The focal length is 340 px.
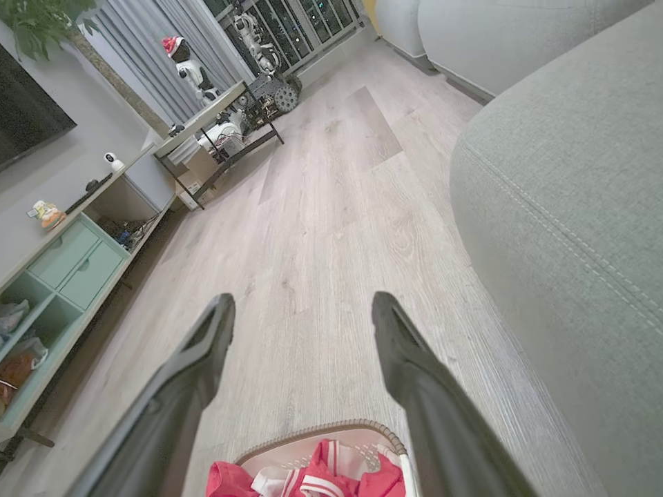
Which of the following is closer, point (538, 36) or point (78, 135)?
point (538, 36)

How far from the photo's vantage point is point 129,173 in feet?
6.773

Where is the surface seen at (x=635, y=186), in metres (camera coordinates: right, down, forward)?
(0.207, -0.042, 0.251)

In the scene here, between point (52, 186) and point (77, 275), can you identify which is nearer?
point (77, 275)

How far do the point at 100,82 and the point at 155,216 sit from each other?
1575mm

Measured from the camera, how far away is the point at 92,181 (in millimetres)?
2116

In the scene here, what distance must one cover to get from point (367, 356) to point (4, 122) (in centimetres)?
249.5

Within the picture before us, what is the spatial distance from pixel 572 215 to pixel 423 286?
530 millimetres

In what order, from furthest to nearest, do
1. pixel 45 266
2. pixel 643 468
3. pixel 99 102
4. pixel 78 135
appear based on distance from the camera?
1. pixel 99 102
2. pixel 78 135
3. pixel 45 266
4. pixel 643 468

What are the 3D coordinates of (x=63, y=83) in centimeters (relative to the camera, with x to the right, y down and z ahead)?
(-203.8, -126.1, 242.6)

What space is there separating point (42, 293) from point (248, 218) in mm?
951

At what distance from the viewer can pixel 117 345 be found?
4.920 feet

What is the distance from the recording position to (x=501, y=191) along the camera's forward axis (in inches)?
13.56

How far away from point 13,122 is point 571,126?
271.5 cm

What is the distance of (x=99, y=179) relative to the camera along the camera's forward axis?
2.321 m

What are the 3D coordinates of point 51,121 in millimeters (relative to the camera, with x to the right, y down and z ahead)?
(-1860, -850, 2112)

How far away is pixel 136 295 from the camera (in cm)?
184.1

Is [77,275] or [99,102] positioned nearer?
[77,275]

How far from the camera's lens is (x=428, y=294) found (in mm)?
767

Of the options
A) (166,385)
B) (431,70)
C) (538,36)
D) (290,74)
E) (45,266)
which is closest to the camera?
(166,385)

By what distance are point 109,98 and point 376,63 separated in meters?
2.242

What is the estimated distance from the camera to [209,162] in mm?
2460

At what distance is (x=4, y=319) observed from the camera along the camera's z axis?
1222 millimetres
